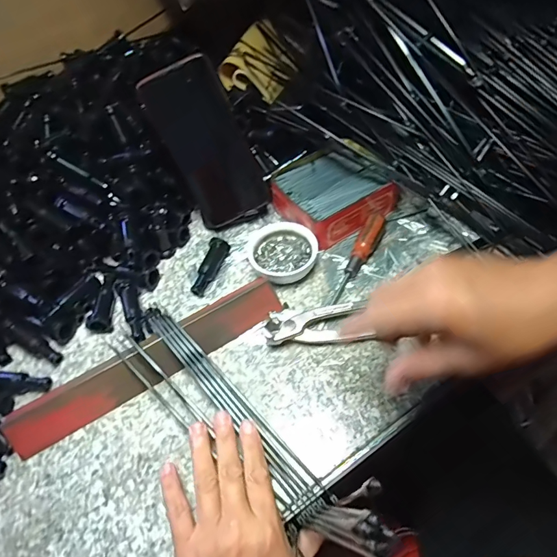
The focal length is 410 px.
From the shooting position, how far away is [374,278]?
0.44 m

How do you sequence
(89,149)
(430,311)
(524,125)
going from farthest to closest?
(89,149)
(524,125)
(430,311)

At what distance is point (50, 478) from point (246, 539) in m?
0.18

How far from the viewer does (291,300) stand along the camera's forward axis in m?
0.43

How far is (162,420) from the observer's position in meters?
0.36

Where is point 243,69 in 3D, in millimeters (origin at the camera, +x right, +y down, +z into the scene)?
(-46, -275, 545)

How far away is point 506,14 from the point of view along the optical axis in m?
0.43

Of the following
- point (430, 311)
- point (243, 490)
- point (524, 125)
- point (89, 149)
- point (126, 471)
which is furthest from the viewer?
point (89, 149)

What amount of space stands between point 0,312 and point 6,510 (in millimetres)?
182

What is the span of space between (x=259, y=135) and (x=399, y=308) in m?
0.34

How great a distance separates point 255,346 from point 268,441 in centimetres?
9.2

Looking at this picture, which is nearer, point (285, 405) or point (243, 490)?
point (243, 490)

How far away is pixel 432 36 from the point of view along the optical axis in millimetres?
435

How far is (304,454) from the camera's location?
337 mm

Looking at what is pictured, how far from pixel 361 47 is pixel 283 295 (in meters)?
0.30

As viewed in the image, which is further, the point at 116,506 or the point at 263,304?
the point at 263,304

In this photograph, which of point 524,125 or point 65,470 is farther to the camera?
point 524,125

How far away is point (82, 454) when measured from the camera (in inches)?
13.80

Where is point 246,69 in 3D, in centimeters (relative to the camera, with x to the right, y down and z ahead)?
(-4.2, -27.5, 54.6)

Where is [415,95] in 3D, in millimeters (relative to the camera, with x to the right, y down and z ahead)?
(151, -201, 455)

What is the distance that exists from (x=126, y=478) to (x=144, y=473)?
1.4 centimetres

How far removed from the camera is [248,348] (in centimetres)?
40.0

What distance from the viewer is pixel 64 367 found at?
404 mm
